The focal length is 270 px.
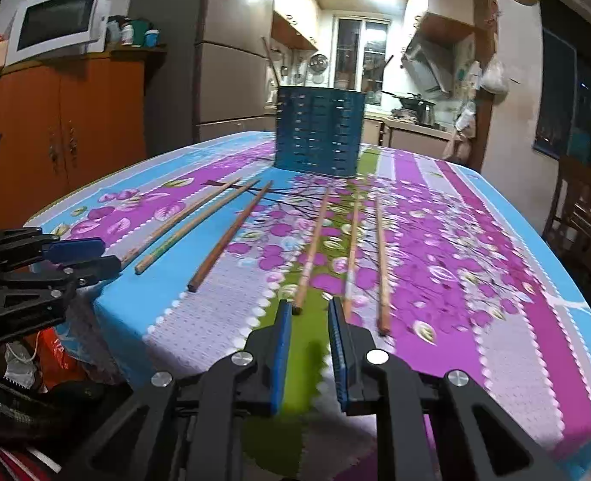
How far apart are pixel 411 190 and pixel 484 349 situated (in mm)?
303

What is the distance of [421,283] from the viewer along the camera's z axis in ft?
0.617

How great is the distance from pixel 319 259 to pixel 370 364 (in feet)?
0.481

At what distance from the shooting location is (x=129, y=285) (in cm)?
16.9

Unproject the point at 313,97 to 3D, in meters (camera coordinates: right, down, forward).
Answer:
(0.025, -0.218, 0.361)

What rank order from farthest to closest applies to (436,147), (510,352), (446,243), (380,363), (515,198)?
(436,147) > (515,198) > (446,243) > (510,352) > (380,363)

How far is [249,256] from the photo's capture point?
0.695ft

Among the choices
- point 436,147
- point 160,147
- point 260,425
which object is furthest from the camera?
point 436,147

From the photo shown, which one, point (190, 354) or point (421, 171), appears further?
point (421, 171)

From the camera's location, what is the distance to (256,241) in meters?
0.231

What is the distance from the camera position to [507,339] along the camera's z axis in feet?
0.428

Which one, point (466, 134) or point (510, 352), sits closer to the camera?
point (510, 352)

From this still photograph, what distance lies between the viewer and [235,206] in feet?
0.967

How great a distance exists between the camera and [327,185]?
37.4 cm

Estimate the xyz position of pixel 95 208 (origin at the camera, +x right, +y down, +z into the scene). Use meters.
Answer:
(-0.281, -0.045, 0.290)

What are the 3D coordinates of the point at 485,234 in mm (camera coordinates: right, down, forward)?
(239, -8, 270)

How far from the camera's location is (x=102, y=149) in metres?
0.757

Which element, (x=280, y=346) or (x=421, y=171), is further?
(x=421, y=171)

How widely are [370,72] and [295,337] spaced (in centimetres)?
387.6

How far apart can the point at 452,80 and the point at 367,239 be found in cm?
242.9

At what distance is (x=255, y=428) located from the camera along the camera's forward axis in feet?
0.317

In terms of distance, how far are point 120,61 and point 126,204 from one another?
86.6cm

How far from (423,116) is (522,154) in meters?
0.894
